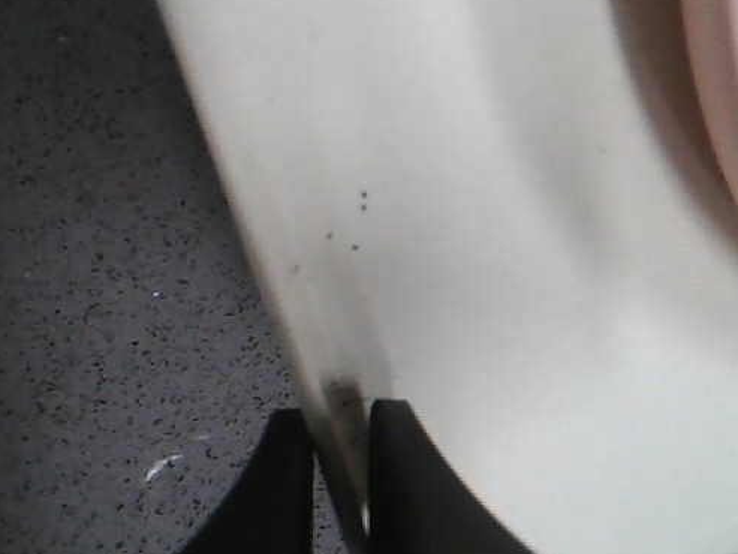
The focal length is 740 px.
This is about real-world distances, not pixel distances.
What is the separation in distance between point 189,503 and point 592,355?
0.518 ft

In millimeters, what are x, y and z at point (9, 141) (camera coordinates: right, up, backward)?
(-115, 43, -232)

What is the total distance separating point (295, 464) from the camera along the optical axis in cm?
9.4

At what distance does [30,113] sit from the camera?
23.5 cm

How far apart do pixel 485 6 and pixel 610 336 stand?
2.55 inches

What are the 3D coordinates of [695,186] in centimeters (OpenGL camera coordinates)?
(6.3, 1.7, -14.6)

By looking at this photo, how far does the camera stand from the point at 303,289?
0.424 ft

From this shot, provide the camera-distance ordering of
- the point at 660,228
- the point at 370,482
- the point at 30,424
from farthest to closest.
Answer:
the point at 30,424 > the point at 660,228 > the point at 370,482

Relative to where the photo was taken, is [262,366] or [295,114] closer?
[295,114]

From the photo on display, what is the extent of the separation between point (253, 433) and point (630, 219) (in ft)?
0.510

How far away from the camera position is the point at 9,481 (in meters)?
0.230

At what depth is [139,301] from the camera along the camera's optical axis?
0.797ft

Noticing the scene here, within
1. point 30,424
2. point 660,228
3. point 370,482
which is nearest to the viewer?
point 370,482

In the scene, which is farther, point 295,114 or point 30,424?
point 30,424

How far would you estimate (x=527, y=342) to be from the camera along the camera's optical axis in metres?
0.137

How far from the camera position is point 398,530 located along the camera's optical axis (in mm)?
91

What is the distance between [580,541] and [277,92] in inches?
4.05

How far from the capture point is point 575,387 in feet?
0.461

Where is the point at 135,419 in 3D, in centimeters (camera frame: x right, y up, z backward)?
(-7.7, -4.7, -24.1)

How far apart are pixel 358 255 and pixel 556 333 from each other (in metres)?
0.040

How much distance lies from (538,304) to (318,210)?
4.4 centimetres

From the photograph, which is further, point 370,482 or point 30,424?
point 30,424

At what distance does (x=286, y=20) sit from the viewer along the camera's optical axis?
0.398 ft
